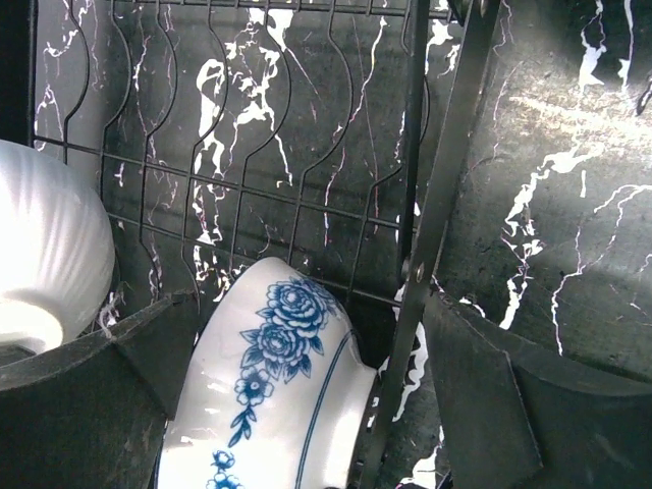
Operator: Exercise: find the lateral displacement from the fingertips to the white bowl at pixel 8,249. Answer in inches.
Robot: 4.5 inches to the left
